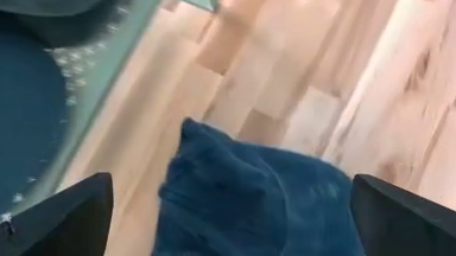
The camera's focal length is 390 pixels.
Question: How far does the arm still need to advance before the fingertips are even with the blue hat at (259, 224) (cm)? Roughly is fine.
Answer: About 21 cm along the axis.

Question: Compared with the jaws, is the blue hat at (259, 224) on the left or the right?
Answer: I'd say right.

